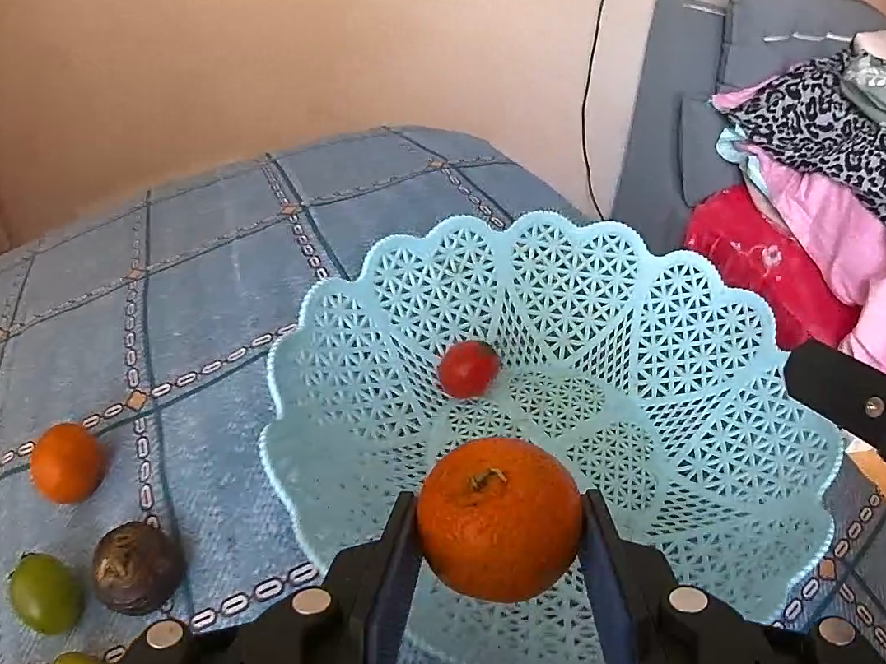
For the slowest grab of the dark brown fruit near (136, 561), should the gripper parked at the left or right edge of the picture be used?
right
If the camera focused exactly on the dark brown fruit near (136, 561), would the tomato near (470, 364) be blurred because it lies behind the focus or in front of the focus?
behind the focus
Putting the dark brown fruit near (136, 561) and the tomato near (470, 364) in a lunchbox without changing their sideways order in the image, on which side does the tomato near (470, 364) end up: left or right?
right
